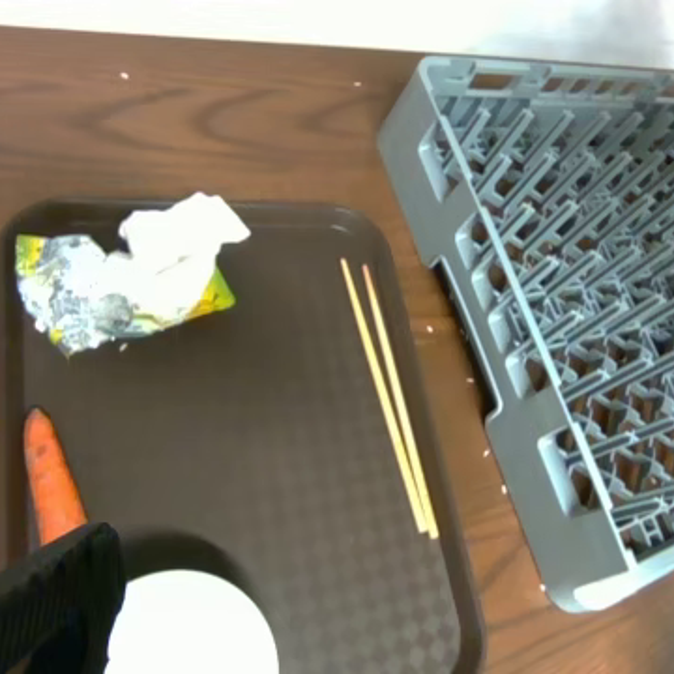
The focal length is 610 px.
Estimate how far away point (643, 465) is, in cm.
56.8
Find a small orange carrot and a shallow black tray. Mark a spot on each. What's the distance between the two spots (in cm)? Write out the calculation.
Small orange carrot: at (55, 487), depth ≈ 36.8 cm
Shallow black tray: at (219, 424), depth ≈ 44.4 cm
Difference in the image plane ≈ 8.2 cm
Depth difference = 44.4 - 36.8 = 7.6 cm
Total distance = √(difference in the image plane² + depth difference²) = √(8.2² + 7.6²) = 11.2 cm
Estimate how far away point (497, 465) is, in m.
0.52
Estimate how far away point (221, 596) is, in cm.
36.2
